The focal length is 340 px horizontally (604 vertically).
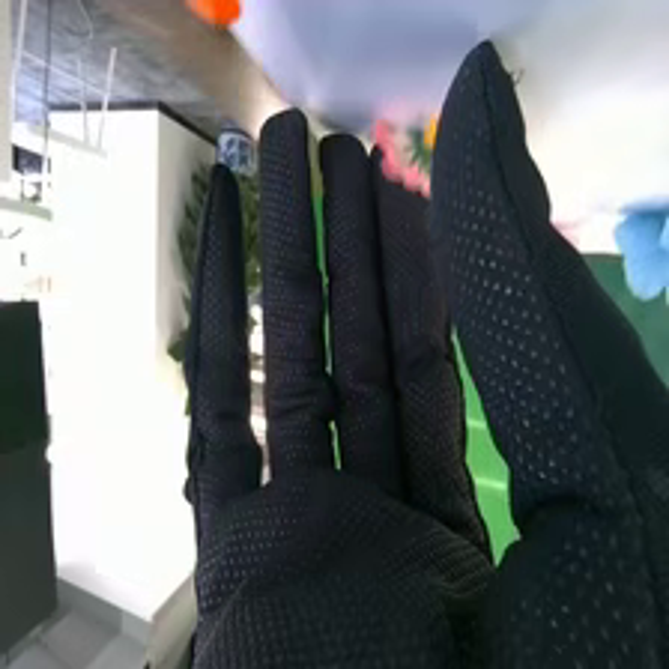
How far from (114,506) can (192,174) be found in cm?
178.1

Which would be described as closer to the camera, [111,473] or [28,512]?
[28,512]

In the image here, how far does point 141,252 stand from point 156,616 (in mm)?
1673

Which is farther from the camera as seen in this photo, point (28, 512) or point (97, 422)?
point (97, 422)

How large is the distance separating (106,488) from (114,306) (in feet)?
2.95

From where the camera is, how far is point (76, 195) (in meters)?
2.89

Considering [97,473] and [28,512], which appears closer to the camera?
[28,512]

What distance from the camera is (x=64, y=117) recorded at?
2.89 metres

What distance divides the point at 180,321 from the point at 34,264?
1.33 m

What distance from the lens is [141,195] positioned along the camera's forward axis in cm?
279.2

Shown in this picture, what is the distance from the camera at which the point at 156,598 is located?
2771mm

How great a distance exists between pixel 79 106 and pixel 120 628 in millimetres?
2515

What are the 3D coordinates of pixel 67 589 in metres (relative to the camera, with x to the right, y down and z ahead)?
(-2.419, 1.296, 2.993)

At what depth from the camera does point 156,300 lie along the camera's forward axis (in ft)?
9.30

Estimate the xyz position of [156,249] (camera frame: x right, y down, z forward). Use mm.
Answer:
(-1508, -390, 2800)

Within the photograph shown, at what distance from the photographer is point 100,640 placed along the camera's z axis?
273.3 centimetres

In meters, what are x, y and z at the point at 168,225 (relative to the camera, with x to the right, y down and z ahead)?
(-1.463, -0.521, 2.910)

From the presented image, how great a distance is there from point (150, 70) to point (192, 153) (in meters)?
0.80

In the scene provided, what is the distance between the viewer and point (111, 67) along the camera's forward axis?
2.26 meters

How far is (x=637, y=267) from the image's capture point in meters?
0.18

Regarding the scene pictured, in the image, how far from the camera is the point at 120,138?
109.94 inches
